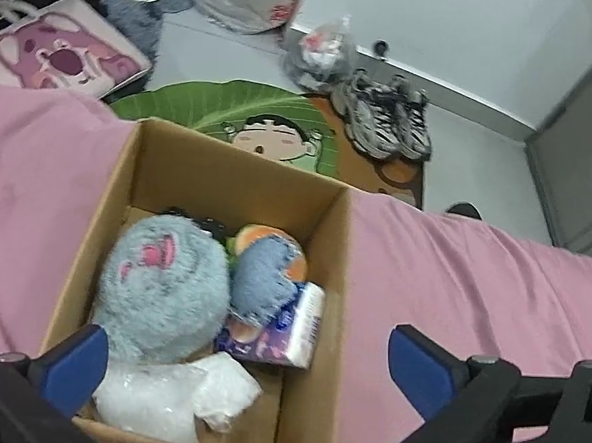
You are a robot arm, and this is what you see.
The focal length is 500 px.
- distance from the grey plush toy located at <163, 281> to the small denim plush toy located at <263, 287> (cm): 6
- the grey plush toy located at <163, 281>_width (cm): 8
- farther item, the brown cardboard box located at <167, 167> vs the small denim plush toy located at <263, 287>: brown cardboard box
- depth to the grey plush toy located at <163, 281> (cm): 29
